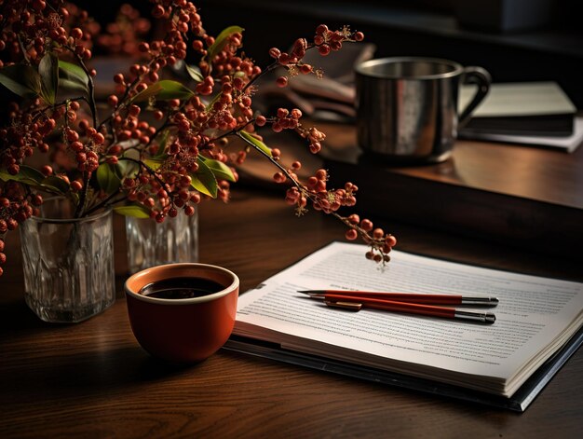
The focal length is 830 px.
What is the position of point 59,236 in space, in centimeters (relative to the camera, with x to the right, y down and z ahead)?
(-26, 2, 92)

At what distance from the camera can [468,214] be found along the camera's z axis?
3.97 feet

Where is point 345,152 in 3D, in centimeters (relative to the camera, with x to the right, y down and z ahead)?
(9, -11, 140)

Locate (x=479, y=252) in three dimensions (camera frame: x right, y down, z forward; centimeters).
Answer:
(26, 5, 116)

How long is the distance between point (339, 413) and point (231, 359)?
153 millimetres

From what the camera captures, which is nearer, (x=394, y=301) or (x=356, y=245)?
(x=394, y=301)

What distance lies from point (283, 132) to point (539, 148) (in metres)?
0.49

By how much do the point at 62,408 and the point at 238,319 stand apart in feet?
0.70

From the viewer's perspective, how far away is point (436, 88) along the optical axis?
1.28 meters

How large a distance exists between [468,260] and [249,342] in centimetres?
38

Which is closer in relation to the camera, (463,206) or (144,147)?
(144,147)

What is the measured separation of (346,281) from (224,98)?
30cm

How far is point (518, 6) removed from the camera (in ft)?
5.85

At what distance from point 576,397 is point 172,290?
1.36 feet

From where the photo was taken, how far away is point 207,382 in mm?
825

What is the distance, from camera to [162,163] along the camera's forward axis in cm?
89

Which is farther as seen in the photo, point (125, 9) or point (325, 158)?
point (125, 9)

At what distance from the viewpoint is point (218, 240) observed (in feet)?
3.93

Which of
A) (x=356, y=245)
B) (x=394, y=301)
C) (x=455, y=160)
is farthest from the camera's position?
(x=455, y=160)

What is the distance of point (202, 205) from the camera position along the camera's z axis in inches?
52.5

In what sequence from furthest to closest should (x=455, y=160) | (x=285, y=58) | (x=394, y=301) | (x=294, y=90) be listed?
(x=294, y=90) > (x=455, y=160) > (x=394, y=301) > (x=285, y=58)

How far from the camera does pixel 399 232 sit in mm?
1235

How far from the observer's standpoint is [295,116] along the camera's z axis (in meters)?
0.81
